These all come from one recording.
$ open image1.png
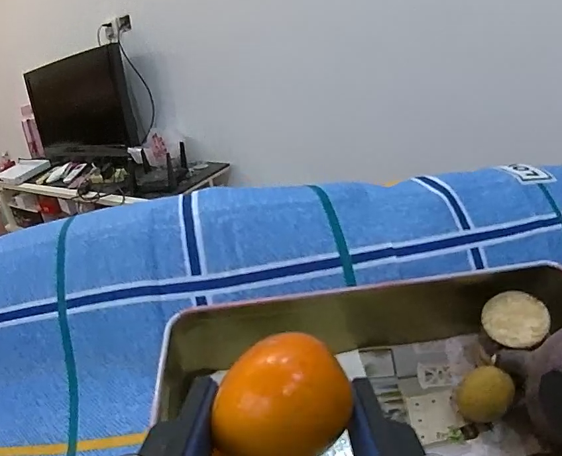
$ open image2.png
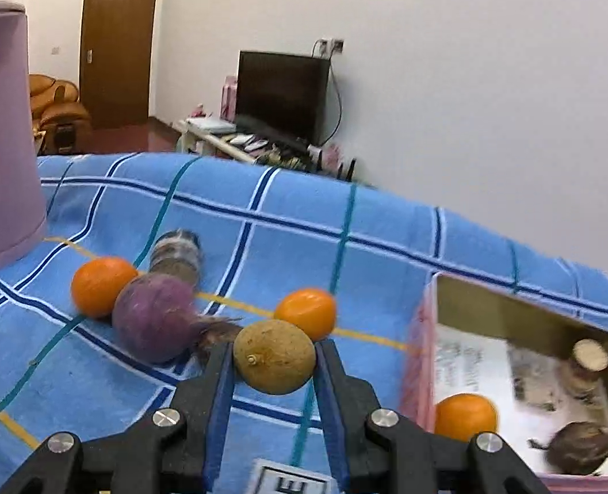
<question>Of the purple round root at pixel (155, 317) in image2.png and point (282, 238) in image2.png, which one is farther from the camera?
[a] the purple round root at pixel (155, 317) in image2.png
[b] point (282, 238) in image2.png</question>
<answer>b</answer>
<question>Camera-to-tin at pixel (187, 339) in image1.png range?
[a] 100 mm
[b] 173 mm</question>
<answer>b</answer>
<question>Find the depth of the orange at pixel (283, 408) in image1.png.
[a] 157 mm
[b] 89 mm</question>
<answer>b</answer>
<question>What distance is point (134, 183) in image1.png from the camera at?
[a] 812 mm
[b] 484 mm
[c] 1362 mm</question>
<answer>c</answer>
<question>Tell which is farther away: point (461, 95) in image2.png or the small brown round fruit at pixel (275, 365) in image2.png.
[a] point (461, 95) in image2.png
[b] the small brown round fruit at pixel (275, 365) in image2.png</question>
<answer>a</answer>
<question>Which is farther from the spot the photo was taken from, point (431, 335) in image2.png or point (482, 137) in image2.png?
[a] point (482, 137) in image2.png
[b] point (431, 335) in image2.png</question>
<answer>a</answer>
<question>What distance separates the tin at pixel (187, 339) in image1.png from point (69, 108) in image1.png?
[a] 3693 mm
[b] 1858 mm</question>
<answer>b</answer>
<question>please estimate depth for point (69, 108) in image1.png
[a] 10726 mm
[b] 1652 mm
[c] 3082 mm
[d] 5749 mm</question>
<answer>b</answer>
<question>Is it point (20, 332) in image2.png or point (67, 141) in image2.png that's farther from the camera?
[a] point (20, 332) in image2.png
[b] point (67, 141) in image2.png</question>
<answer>b</answer>
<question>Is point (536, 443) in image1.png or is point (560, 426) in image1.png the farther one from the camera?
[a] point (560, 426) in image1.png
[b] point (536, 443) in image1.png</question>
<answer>b</answer>
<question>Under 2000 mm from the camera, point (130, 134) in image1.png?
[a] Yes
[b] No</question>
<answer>a</answer>
